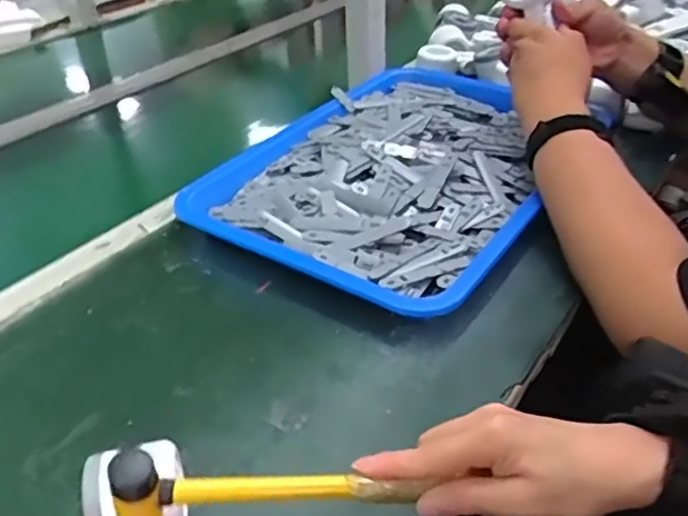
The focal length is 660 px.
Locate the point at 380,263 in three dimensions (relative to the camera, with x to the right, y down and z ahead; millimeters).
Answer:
(33, 5, 595)

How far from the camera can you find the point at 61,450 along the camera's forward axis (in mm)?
478

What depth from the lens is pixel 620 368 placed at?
1.879 ft

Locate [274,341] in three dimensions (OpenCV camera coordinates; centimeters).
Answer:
(-5.9, 7.2, 56.4)

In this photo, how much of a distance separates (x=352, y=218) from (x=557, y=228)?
0.636 ft

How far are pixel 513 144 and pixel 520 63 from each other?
92mm

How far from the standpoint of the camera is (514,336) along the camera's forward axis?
1.844 ft

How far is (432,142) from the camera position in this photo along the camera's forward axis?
74.6 cm

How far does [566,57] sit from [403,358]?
38.4cm

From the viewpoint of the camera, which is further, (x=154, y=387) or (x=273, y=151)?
(x=273, y=151)

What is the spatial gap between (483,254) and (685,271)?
6.45 inches

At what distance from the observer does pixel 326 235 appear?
0.62 meters

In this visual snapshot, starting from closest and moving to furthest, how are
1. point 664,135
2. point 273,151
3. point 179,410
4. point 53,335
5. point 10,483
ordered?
1. point 10,483
2. point 179,410
3. point 53,335
4. point 273,151
5. point 664,135

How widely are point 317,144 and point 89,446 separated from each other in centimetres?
43.2

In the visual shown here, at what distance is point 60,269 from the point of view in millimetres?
641

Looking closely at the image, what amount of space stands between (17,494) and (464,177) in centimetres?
49.7

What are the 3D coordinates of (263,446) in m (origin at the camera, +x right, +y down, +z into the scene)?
(-0.058, 0.137, 0.478)

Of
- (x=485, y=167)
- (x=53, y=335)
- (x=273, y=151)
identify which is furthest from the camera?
(x=273, y=151)

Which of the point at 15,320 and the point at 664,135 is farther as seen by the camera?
the point at 664,135

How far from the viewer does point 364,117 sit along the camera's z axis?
804 millimetres

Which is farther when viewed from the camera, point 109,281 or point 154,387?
point 109,281

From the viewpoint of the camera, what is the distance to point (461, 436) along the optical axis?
360mm

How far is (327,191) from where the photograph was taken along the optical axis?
66.2cm
